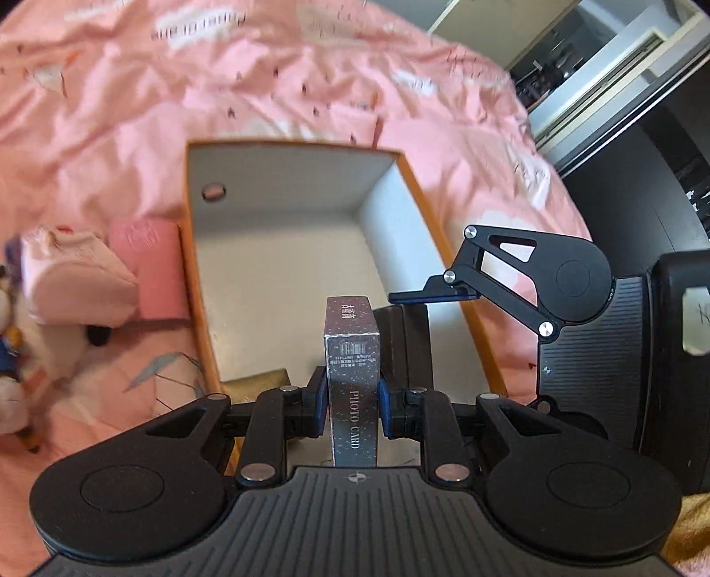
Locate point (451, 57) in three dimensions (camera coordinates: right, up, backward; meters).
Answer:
(0.332, 0.832, -0.900)

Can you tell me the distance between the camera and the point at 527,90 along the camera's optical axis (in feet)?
11.177

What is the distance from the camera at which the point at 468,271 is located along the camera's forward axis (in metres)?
0.174

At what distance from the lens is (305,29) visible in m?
0.565

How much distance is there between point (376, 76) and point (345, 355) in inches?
27.33

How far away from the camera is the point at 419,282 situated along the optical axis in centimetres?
33.4

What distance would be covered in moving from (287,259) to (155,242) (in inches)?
5.49

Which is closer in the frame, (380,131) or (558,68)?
(380,131)

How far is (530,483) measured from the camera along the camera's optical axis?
52 mm

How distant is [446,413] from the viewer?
85mm

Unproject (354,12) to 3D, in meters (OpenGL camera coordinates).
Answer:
(-0.002, 0.824, -0.696)

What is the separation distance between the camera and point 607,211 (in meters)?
1.515

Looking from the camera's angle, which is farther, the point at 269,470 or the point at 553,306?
the point at 553,306

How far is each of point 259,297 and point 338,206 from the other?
14.6 centimetres

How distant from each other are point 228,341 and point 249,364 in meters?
0.028

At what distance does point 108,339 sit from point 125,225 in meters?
0.106

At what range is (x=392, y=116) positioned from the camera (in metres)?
0.541

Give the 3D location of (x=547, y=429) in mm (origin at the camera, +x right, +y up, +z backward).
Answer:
(51, -35, -72)

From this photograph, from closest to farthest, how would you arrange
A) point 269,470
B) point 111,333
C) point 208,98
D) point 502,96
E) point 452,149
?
point 269,470 < point 111,333 < point 208,98 < point 452,149 < point 502,96

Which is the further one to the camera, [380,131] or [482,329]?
[380,131]

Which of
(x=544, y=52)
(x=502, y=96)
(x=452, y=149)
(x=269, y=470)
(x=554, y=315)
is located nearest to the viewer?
(x=269, y=470)

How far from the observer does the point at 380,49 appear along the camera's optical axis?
719 millimetres

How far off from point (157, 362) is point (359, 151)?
0.860 ft
